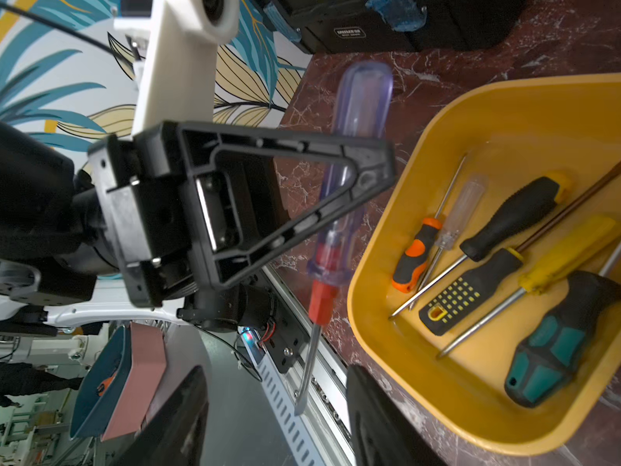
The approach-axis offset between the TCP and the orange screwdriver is 167 millimetres.
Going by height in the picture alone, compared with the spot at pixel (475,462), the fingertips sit higher.
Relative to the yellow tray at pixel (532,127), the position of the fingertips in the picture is lower.
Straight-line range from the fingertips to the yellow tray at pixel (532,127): 297 millimetres.
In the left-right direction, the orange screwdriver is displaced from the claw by 143 millimetres right.
